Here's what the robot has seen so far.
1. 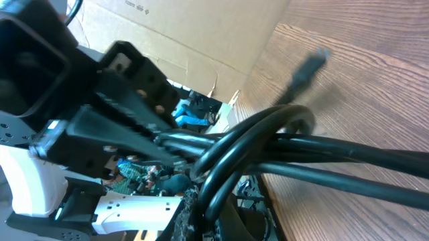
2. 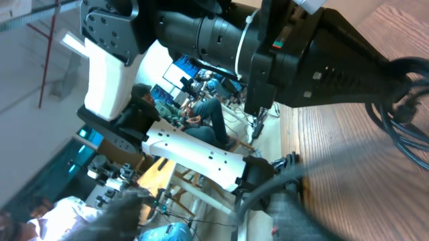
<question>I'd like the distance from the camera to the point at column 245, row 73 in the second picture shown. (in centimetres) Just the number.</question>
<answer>18</answer>
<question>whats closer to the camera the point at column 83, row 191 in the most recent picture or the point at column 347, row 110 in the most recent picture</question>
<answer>point at column 347, row 110 in the most recent picture</answer>
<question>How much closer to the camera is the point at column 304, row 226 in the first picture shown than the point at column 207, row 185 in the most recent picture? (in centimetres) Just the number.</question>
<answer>269</answer>
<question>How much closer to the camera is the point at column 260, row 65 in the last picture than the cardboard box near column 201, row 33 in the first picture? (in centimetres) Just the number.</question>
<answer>67</answer>
